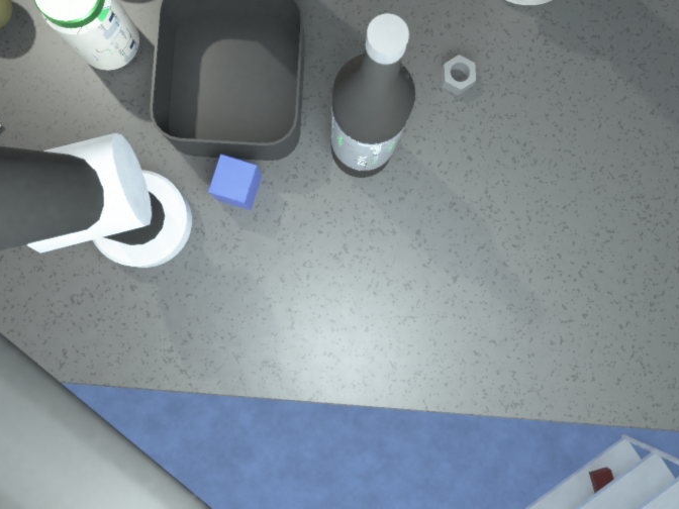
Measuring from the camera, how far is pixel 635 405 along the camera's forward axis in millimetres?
685

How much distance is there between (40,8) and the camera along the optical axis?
586 mm

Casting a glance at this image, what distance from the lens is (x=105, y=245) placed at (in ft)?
2.13

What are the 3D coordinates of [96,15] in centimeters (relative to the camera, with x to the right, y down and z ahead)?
(-25.3, -24.9, 59.7)

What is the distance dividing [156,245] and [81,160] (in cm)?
20.1

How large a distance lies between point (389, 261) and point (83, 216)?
1.194ft

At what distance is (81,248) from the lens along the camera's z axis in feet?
2.25

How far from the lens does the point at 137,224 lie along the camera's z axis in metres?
0.50

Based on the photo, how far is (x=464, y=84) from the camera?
0.69m

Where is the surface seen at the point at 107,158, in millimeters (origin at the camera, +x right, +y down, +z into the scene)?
(-191, -79, 471)

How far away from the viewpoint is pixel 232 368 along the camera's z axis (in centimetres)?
67.7

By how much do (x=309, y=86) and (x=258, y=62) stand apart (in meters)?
0.07

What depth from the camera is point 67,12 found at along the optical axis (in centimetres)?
58.6

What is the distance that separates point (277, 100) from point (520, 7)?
1.099 ft

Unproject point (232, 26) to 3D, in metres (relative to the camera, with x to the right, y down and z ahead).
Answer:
(-0.133, -0.283, 0.709)

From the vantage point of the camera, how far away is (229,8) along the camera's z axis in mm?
694
